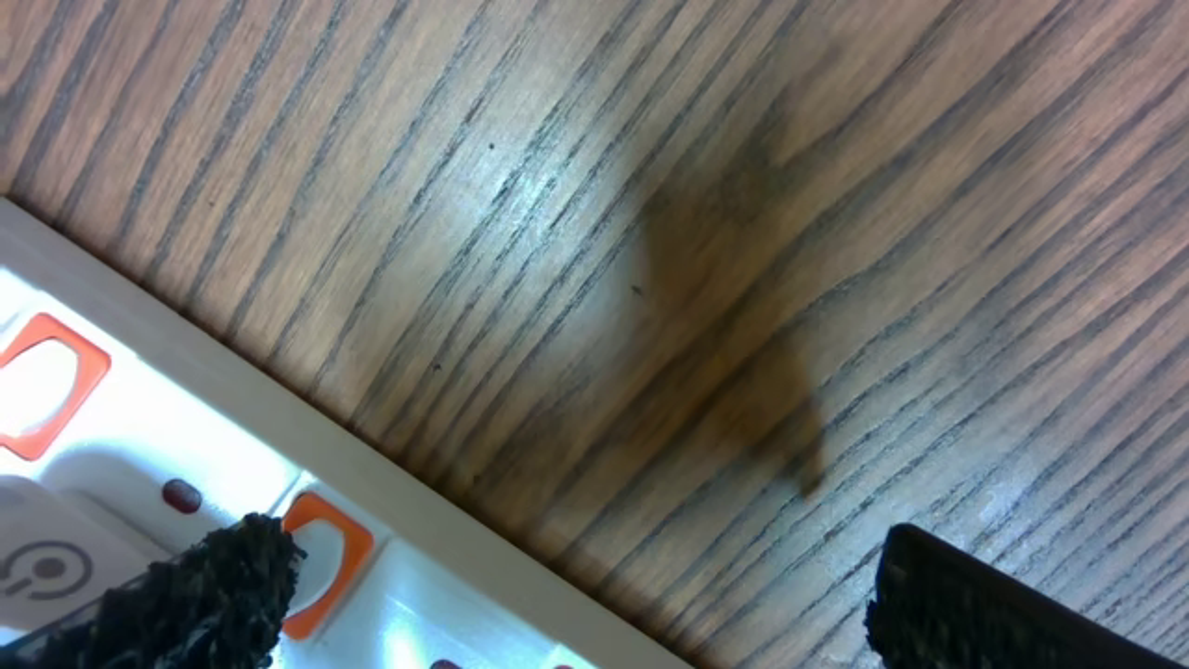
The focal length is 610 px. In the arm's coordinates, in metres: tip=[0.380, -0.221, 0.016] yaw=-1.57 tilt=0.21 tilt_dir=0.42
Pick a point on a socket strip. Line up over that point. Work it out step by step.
Socket strip: pixel (112, 446)
Going straight down, the gripper lands at: (599, 482)
Error right in the image ~ -0.081 m
Error up in the image ~ 0.014 m
Image right, in the arm's axes = (cos(yaw), sin(yaw)) = (cos(-1.57), sin(-1.57)) = (0.001, -1.000)
Image up, in the arm's axes = (-sin(yaw), cos(yaw)) = (1.000, 0.001)
Move = error right * image right + error up * image up = -0.081 * (0.001, -1.000) + 0.014 * (1.000, 0.001) = (0.014, 0.081) m
New position = tip + move = (0.380, -0.221) + (0.014, 0.081) = (0.394, -0.140) m
Length of the move = sqrt(0.014**2 + 0.081**2) = 0.082 m
Lined up before moving (within 0.02 m)? 0.082 >= 0.02, so no
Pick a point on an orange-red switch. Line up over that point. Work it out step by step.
Orange-red switch: pixel (326, 556)
Going straight down, the gripper lands at: (599, 482)
Error right in the image ~ -0.046 m
Error up in the image ~ -0.006 m
Image right, in the arm's axes = (cos(yaw), sin(yaw)) = (cos(-1.57), sin(-1.57)) = (0.001, -1.000)
Image up, in the arm's axes = (-sin(yaw), cos(yaw)) = (1.000, 0.001)
Move = error right * image right + error up * image up = -0.046 * (0.001, -1.000) + (-0.006) * (1.000, 0.001) = (-0.006, 0.046) m
New position = tip + move = (0.380, -0.221) + (-0.006, 0.046) = (0.374, -0.175) m
Length of the move = sqrt((-0.006)**2 + 0.046**2) = 0.046 m
Lined up before moving (within 0.02 m)? 0.046 >= 0.02, so no
